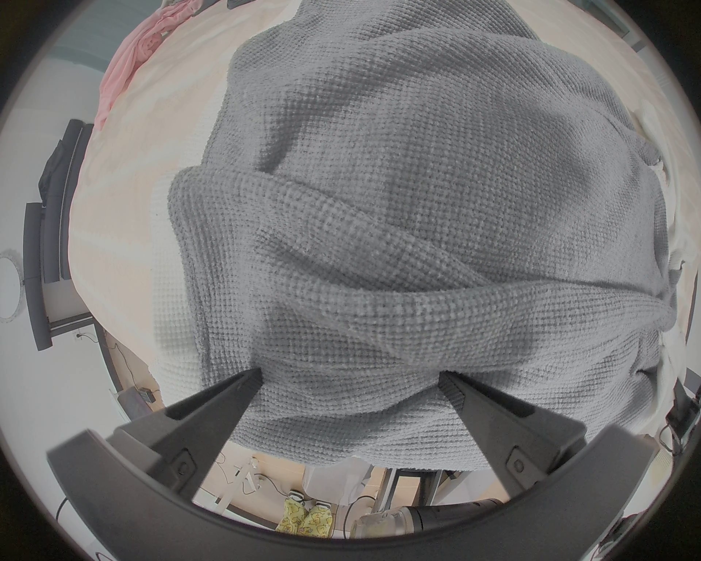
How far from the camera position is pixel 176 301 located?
9.8cm

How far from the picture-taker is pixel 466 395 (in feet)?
0.206

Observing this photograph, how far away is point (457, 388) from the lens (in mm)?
68

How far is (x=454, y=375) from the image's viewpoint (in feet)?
0.237
